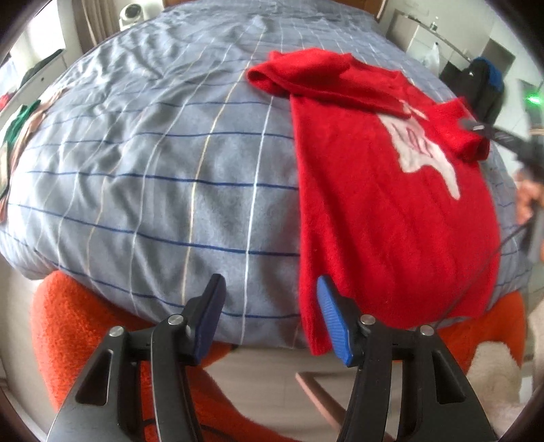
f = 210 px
Q: Tell me how far it is between the spot at (287, 251) and the red knit sweater at (390, 211).
A: Approximately 99 millimeters.
Q: Need to know the nearer one: the spot at (92, 257) or the white fluffy motif at (428, 153).
A: The spot at (92, 257), by the look of it.
Q: Tell me the distance between the camera and the red knit sweater at (390, 211).
A: It's 165 millimeters away.
Q: Work out how far the spot at (287, 251) is from the camera's viewpoint.
A: Looks like 166 millimeters.
Q: How far is the grey-blue checked duvet at (153, 169) from me, looking through this camera?
A: That's 172 millimeters.
